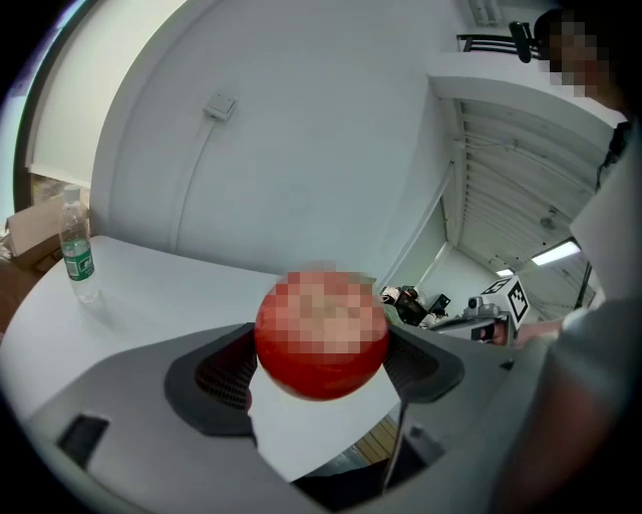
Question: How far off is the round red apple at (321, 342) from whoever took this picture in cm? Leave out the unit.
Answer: 6.0

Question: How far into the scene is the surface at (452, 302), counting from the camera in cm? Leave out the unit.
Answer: 434.9

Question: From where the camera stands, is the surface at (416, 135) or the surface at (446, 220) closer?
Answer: surface at (416, 135)

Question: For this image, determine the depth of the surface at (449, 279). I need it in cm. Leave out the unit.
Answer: 447.2

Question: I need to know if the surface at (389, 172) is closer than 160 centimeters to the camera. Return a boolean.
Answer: true

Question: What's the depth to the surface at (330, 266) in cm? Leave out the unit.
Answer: 101.0

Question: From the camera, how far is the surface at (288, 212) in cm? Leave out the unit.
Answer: 63.5

